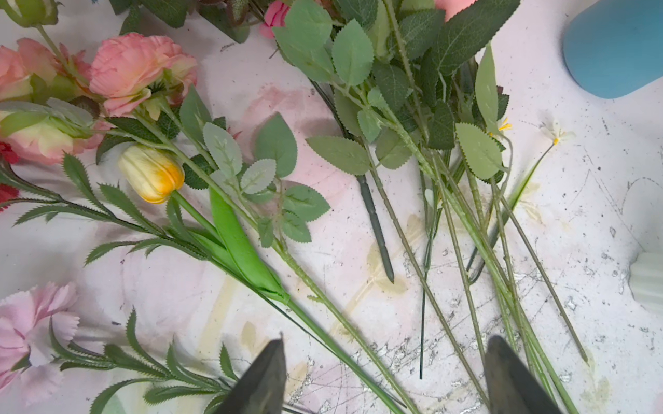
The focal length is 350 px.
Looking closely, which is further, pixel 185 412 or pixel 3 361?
pixel 185 412

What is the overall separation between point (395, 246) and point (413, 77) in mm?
142

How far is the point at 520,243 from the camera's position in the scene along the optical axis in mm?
325

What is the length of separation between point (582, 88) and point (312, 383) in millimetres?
389

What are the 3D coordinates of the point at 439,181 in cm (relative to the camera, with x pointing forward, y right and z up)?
(25.8, 8.4, 1.9)

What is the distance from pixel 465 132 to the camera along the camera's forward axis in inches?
9.28

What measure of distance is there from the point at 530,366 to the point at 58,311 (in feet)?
1.159

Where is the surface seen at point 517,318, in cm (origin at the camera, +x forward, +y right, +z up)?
(30.2, 16.7, -9.2)

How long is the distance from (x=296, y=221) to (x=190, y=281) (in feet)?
0.296

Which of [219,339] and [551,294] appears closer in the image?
[219,339]

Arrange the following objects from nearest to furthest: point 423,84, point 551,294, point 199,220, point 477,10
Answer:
point 477,10, point 423,84, point 199,220, point 551,294

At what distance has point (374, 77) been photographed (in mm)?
217

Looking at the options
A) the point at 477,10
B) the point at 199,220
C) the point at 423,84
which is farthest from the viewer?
the point at 199,220

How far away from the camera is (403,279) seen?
314 millimetres

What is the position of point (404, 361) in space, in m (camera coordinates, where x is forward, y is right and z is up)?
(0.310, 0.065, -0.122)

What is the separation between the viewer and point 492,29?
184mm

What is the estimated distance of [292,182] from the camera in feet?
1.021

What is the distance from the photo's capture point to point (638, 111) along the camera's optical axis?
0.345m

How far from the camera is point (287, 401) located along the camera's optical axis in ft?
0.990

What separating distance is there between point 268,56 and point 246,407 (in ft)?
0.954

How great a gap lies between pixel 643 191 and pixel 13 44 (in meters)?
0.602

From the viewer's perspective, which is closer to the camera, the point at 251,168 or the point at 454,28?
the point at 454,28

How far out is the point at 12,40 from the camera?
302 mm
